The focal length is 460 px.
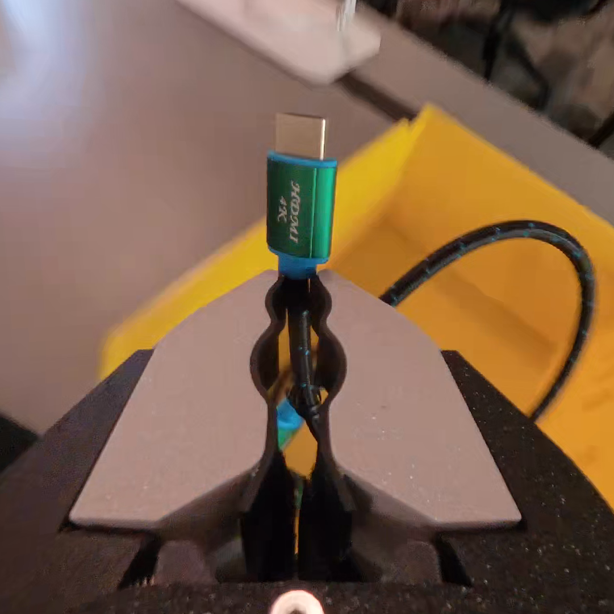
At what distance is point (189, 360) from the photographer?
9.2cm

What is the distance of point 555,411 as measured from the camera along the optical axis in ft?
1.000

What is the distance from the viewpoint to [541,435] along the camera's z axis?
0.255ft

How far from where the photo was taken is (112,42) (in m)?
0.445

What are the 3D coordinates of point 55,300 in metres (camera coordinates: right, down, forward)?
(-0.159, -0.004, 0.289)

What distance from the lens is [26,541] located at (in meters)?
0.061

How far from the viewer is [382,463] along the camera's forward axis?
0.238 feet

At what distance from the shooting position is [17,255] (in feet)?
0.981

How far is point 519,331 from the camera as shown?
14.63 inches

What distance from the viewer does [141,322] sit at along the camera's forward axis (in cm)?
18.6

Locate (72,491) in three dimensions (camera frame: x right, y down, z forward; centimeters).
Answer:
(-3.4, 2.7, 6.7)

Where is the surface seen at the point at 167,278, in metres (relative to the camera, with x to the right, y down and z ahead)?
(-0.097, -0.020, 0.318)
